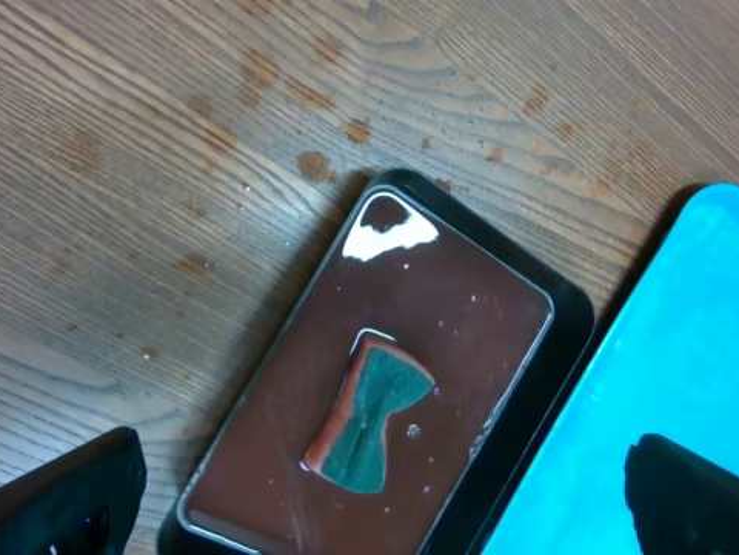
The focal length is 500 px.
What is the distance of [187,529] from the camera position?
0.313 meters

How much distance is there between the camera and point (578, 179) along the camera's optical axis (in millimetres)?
368

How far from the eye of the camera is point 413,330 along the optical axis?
0.343 meters

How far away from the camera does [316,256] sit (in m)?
0.325

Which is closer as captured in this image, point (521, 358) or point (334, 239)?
point (334, 239)

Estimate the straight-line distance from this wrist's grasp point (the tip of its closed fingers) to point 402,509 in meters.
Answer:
0.291

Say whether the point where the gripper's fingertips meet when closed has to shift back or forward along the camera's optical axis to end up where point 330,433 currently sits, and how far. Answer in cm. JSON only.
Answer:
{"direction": "forward", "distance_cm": 23.1}

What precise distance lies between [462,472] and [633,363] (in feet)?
0.542

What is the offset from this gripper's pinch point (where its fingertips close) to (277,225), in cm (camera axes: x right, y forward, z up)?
(-6.0, 22.2, 6.6)

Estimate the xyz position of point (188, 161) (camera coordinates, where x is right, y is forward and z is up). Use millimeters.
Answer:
(-107, 300, 69)

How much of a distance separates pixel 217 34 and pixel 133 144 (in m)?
0.081

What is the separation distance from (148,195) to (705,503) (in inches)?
11.76

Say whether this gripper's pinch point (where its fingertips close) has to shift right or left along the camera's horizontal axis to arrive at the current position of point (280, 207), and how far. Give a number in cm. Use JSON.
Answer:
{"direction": "left", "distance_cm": 5.8}

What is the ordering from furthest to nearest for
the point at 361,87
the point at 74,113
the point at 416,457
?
the point at 416,457
the point at 361,87
the point at 74,113

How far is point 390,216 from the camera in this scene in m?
0.329

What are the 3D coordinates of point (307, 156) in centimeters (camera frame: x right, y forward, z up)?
(-3.9, 31.7, 7.6)

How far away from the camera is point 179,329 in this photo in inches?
12.14

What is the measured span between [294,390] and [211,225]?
0.116 m

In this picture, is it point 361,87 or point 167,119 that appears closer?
point 167,119

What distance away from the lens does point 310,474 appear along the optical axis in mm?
333

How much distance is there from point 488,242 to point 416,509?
0.648 feet

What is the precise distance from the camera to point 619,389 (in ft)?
1.290

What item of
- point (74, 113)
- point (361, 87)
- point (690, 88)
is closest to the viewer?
point (74, 113)

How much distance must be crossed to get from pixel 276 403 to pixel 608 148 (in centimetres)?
30.4

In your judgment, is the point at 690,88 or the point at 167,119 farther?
the point at 690,88

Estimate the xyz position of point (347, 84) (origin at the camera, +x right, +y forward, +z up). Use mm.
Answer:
(-14, 319, 123)

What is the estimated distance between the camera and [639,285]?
37.6 cm
